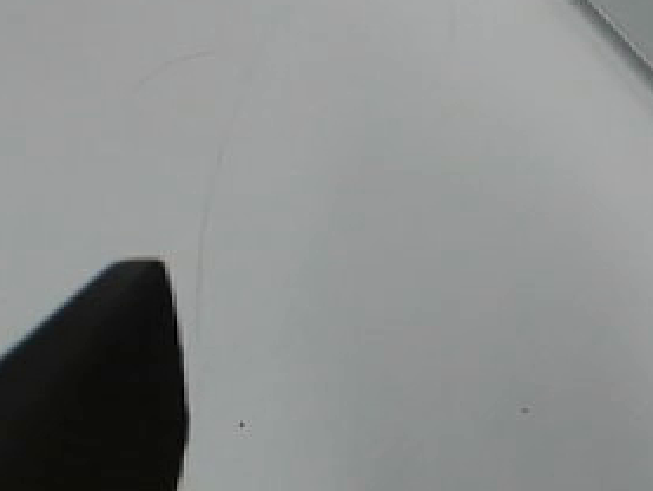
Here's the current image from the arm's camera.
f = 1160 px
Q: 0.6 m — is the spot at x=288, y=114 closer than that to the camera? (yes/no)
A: Yes.
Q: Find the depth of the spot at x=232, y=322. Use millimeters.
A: 417 mm.
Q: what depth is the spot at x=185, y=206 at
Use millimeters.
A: 443 mm.
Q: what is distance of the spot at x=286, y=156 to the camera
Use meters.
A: 0.452 m.
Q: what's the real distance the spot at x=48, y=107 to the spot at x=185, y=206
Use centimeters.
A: 7.5 cm.
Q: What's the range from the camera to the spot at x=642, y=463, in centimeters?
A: 37.8 cm.
